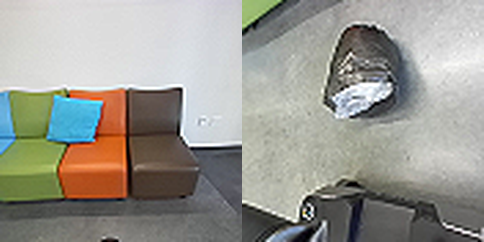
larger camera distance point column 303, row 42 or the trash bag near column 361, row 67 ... point column 303, row 42
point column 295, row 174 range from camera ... 131.5 cm
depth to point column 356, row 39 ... 87.7 cm
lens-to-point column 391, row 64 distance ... 85.2 cm
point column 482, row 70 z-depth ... 80.0 cm
